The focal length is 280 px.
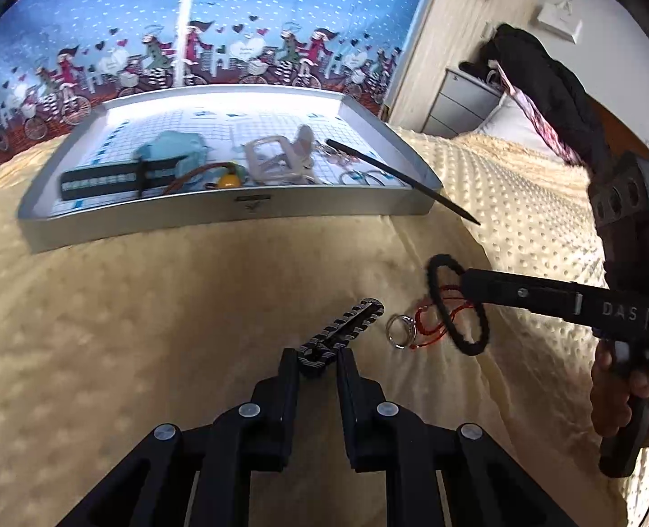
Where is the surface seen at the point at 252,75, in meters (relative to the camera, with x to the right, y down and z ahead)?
(-0.205, -0.561, 0.663)

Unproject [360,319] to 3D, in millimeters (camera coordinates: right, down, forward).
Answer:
(19, 29, 140)

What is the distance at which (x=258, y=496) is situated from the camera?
8.0cm

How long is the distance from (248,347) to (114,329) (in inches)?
2.86

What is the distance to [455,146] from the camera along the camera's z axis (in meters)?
0.412

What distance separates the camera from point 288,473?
0.092 meters

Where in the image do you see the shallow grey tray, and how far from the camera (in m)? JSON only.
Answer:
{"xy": [240, 208], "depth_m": 0.171}

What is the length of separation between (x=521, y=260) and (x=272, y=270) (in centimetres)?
27.9

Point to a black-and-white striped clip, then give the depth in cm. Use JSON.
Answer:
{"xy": [344, 332], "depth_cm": 13.3}

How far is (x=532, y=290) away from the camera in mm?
115

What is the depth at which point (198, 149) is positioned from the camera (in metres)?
0.166

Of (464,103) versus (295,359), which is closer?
(295,359)

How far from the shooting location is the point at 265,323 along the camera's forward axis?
0.454 ft

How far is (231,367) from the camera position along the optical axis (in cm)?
11.8

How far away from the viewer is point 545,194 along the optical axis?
1.253 feet

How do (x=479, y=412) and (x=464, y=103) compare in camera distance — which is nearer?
(x=479, y=412)

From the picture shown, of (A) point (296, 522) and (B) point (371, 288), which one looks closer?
(A) point (296, 522)

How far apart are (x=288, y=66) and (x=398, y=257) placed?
2.569 feet
